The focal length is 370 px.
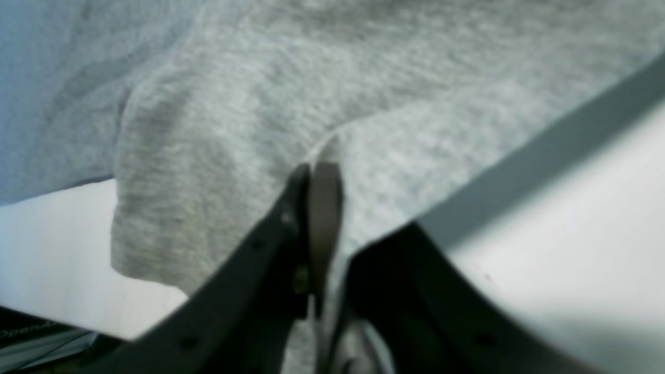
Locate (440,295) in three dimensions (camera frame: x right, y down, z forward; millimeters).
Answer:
(20, 20, 67)

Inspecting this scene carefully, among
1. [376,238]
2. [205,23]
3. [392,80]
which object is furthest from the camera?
[205,23]

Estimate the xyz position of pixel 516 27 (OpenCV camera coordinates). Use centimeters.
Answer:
(5.0, -4.3, 10.2)

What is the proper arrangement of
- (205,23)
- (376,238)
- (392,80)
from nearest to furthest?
(376,238) < (392,80) < (205,23)

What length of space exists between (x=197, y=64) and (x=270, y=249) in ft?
0.397

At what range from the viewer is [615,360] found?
0.277ft

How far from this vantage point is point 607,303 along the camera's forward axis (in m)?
0.086

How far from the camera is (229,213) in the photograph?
0.143m

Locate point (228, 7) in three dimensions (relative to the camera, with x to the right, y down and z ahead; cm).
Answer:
(-4.4, -7.6, 16.1)

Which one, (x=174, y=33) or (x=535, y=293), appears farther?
(x=174, y=33)

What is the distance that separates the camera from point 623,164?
0.085m

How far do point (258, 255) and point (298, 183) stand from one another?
1.04 inches

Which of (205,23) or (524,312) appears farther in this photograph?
(205,23)

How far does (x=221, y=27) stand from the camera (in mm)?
164

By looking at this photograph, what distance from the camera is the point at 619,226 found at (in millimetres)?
85

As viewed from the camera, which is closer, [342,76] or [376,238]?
[376,238]

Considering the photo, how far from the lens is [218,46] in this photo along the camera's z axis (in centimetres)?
16.4

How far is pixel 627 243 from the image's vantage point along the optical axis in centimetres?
8.4

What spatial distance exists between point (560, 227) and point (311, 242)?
6.3 cm

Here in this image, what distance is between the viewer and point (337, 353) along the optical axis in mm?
90

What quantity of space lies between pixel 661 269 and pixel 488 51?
0.070 m

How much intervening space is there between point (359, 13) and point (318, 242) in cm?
8.1

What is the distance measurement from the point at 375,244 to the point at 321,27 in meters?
0.087
